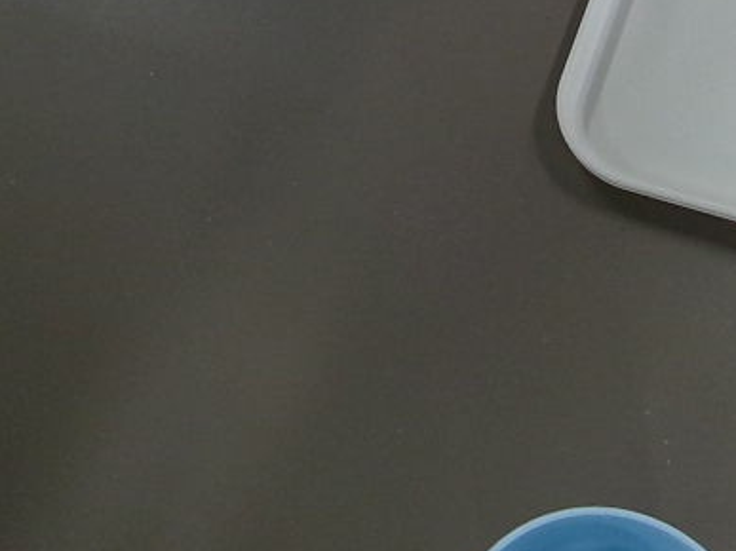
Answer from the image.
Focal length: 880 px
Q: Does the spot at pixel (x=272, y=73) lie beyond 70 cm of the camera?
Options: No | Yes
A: No
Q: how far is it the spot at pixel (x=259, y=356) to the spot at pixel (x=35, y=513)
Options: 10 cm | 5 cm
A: 10 cm
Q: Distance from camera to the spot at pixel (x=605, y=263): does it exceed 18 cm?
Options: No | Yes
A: Yes
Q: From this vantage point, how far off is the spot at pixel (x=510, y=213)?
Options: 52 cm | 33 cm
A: 33 cm
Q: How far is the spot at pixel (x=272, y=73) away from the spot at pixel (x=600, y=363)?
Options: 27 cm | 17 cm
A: 17 cm
